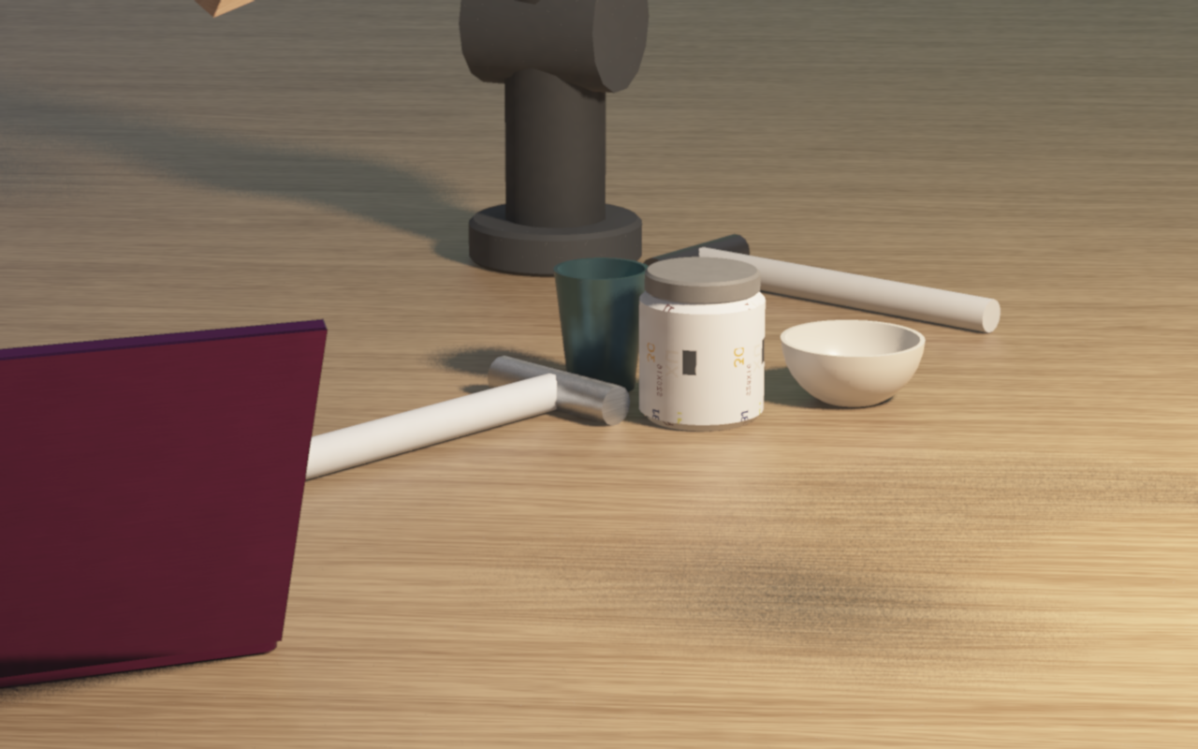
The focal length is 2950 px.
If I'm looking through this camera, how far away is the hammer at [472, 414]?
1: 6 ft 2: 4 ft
1

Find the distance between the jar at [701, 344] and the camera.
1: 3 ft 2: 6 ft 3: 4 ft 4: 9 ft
2

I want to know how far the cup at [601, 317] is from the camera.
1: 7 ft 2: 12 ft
1

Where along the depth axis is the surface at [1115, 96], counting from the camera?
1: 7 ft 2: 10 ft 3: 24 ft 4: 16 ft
2

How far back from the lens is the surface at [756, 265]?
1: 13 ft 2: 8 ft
2

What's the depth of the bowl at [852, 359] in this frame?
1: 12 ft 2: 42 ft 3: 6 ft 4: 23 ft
3

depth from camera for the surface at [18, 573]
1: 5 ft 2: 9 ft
1

